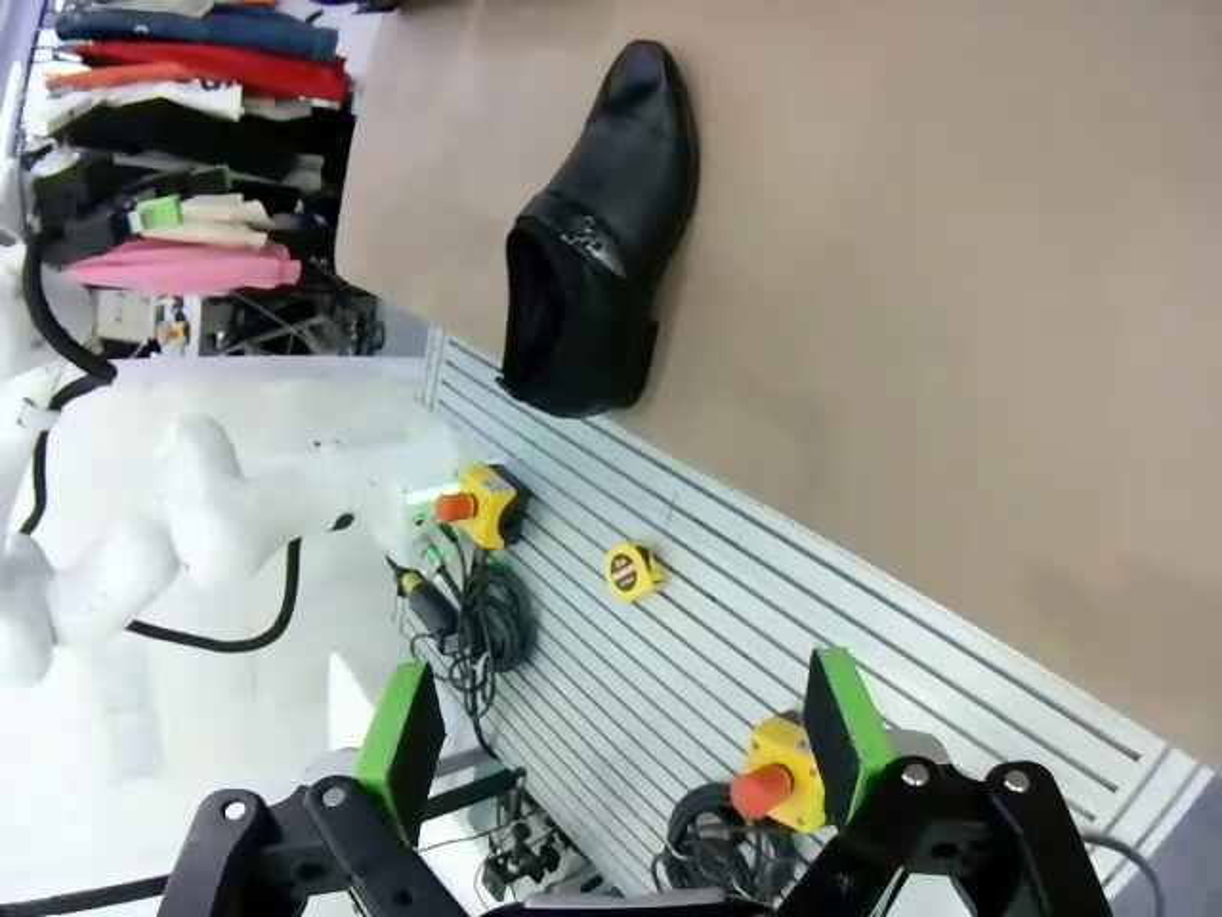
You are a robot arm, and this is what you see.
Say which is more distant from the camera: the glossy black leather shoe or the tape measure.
the tape measure
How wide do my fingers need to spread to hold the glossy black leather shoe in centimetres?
roughly 10.1 centimetres
